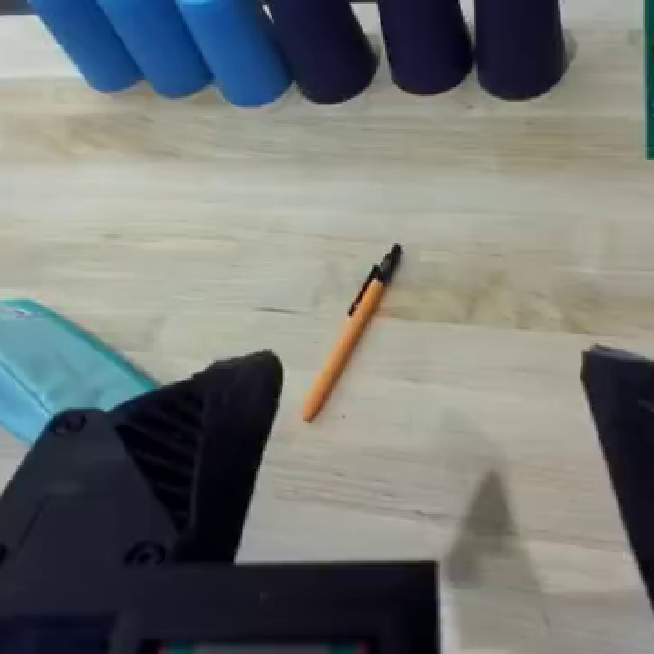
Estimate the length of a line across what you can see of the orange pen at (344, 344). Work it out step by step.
True size ≈ 14.2 cm
Endpoints: (307, 420), (394, 246)
Apparent size = √((394 - 307)² + (420 - 246)²) = 195 px
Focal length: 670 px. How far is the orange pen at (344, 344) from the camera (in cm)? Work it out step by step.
Distance = focal length · true size / apparent size = 670 · 14.2 / 195 = 48.8 cm
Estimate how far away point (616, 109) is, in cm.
51.8
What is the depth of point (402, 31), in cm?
51.3
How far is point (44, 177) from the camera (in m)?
0.61
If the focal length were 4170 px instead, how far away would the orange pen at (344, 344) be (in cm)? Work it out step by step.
Distance = focal length · true size / apparent size = 4170 · 14.2 / 195 = 303.7 cm
